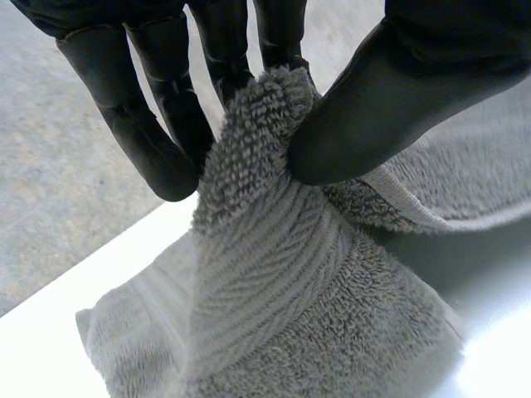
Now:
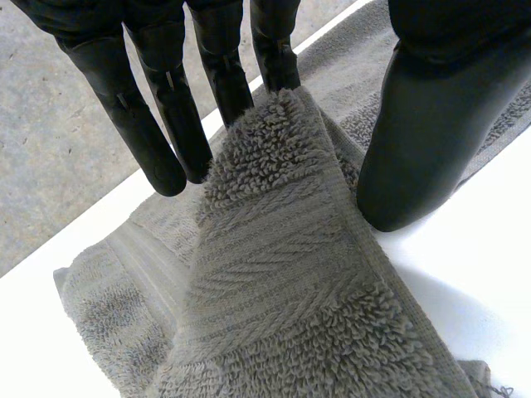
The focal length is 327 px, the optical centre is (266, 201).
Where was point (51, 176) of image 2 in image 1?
[81, 206]
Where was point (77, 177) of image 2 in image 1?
[105, 208]
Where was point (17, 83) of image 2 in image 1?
[62, 118]
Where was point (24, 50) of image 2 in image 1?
[72, 89]
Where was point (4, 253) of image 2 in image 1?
[28, 278]
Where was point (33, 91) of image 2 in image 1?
[74, 126]
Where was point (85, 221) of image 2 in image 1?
[109, 253]
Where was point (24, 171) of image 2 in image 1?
[57, 200]
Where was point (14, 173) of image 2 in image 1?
[48, 201]
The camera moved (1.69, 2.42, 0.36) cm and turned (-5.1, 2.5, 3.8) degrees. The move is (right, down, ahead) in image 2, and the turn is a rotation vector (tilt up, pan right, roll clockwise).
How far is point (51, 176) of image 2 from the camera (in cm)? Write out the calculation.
Match in image 1: (81, 206)
Lens distortion: small
Corrected for the turn = (81, 206) rotated by (5.1, -2.5, -3.8) degrees = (61, 190)
Parallax in y = 190 - 176 = 14 px
Pixels from centre = 190 - 201 = -11 px
Depth = (focal length * move down - pixels from centre * move ahead) / parallax = (327 * 2.42 - (-11) * 0.36) / 14 = (791.34 - (-3.96)) / 14 = 795.3 / 14 = 56.8 cm
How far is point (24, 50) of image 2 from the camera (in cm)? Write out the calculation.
Match in image 1: (72, 89)
Lens distortion: small
Corrected for the turn = (72, 89) rotated by (5.1, -2.5, -3.8) degrees = (36, 66)
Parallax in y = 66 - 50 = 16 px
Pixels from centre = 66 - 201 = -135 px
Depth = (focal length * move down - pixels from centre * move ahead) / parallax = (327 * 2.42 - (-135) * 0.36) / 16 = (791.34 - (-48.6)) / 16 = 839.94 / 16 = 52.5 cm
